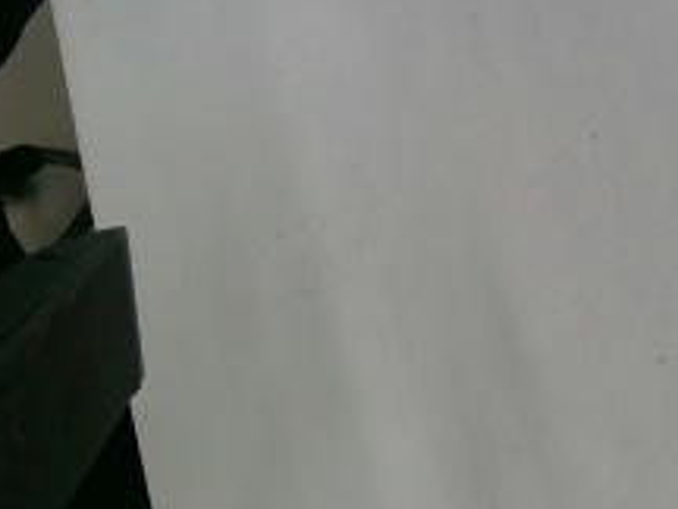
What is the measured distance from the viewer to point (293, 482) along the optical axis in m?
0.219

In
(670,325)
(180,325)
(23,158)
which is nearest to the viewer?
(670,325)

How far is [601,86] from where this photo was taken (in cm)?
21.0

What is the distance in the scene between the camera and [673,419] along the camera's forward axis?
0.202 metres

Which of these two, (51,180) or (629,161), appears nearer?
(629,161)

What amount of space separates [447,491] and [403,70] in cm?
13.3

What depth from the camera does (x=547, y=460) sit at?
20.7 centimetres

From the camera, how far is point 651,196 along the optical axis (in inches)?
8.11

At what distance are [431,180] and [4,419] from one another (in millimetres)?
165

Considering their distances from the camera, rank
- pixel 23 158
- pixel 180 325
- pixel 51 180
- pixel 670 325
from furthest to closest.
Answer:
1. pixel 51 180
2. pixel 23 158
3. pixel 180 325
4. pixel 670 325

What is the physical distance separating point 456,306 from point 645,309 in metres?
0.058

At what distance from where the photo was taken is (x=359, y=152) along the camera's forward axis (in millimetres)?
221

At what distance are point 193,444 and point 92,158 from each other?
100 millimetres

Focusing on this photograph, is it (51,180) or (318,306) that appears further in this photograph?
(51,180)

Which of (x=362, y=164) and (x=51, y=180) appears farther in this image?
(x=51, y=180)

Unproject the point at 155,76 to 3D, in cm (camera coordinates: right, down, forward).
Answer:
(-6.2, -6.0, 23.2)

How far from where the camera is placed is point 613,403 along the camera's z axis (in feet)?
0.673

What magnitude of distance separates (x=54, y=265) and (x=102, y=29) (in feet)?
0.576

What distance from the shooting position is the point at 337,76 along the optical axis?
0.223 meters

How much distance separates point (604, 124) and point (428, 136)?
5.6cm

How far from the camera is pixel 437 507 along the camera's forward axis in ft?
0.694

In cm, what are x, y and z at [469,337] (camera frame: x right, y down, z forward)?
(4.1, 2.6, 21.3)

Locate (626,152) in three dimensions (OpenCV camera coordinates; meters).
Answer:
(0.091, -0.032, 0.208)
